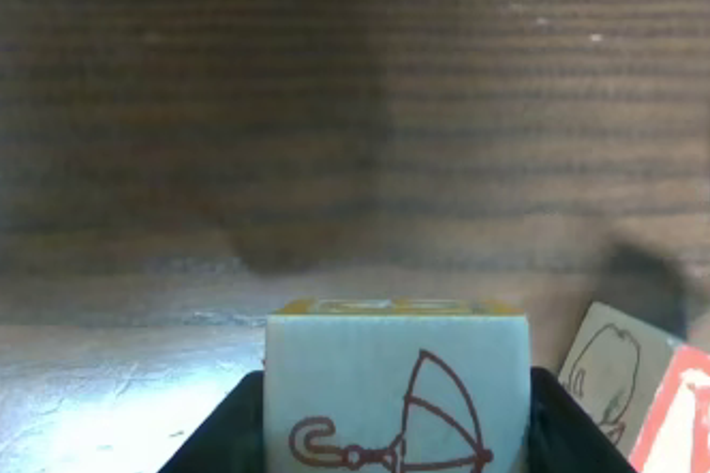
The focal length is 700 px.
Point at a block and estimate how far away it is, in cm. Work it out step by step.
Location: (394, 373)
Opposite edges: (264, 423), (527, 423)
Size in the image = 527 - 264 = 263 px
Actual size: about 3.0 cm
Depth = focal length * actual size / size in the image = 700 * 3.0 / 263 = 8.0 cm
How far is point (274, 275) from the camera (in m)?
0.135
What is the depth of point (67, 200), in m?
0.124
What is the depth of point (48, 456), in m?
0.126
